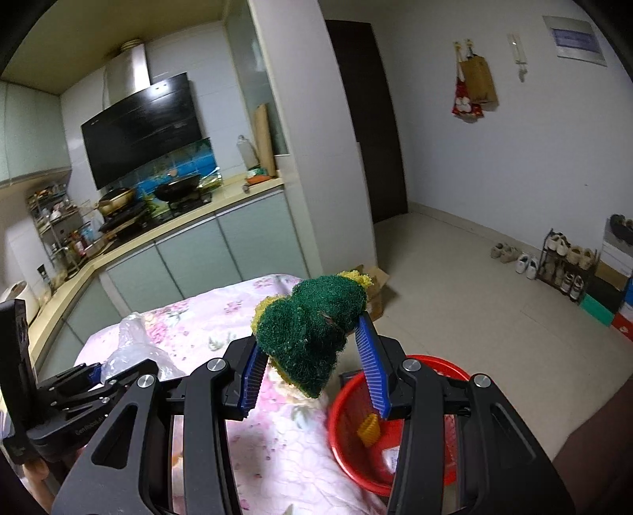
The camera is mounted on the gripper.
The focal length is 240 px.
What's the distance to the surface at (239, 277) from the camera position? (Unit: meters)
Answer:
1.33
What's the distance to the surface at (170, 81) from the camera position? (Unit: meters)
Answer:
1.05
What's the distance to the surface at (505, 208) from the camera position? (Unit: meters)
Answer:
1.38
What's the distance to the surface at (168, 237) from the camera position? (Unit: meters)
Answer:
1.08
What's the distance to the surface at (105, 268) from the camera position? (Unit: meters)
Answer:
0.97
